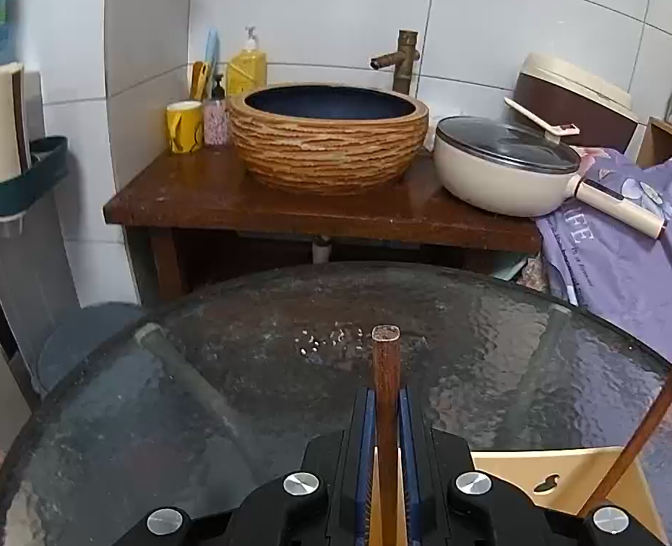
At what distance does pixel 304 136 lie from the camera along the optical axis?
2.244 feet

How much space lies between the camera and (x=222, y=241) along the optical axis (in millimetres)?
1057

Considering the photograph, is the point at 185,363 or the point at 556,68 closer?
the point at 185,363

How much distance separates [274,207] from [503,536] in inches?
28.00

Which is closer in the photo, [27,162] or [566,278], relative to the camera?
[27,162]

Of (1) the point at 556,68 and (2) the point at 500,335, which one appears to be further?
(1) the point at 556,68

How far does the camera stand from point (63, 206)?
0.801 m

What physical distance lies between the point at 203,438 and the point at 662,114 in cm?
138.4

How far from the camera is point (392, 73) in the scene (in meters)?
1.018

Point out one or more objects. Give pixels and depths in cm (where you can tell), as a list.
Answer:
- round glass table (217,376)
- brown wooden chopstick (385,376): 11.8 cm

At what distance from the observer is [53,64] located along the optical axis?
638 millimetres

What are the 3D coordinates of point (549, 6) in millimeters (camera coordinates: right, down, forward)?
(514, -681, 877)

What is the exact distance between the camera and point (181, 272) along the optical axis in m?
0.832

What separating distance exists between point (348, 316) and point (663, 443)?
0.388m

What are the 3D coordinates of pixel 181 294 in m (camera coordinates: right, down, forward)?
(-0.311, 0.042, 0.851)

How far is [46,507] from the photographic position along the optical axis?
276 millimetres

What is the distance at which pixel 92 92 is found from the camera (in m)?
0.674

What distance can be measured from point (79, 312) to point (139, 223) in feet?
0.984
